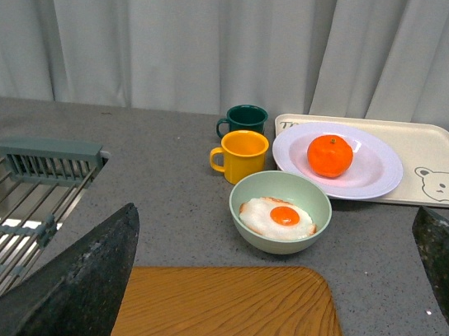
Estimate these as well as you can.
As the image shows it, is the bowl at pixel (285, 185) left or right of the plate at pixel (374, 173)?
A: left B: right
A: left

In camera-relative terms, what left/right, up/down and forward/back movement carries the bowl at pixel (285, 185) to the position of the orange at pixel (330, 155)?
A: right by 0.08 metres / down by 0.05 metres / forward by 0.06 metres B: left by 0.08 metres / down by 0.05 metres / forward by 0.06 metres C: right by 0.08 metres / up by 0.05 metres / forward by 0.06 metres D: left by 0.08 metres / up by 0.05 metres / forward by 0.06 metres
C: right by 0.08 metres / up by 0.05 metres / forward by 0.06 metres

Looking at the gripper camera image, is the orange at pixel (330, 155) wider than 0.1 metres?
A: Yes B: No
B: No

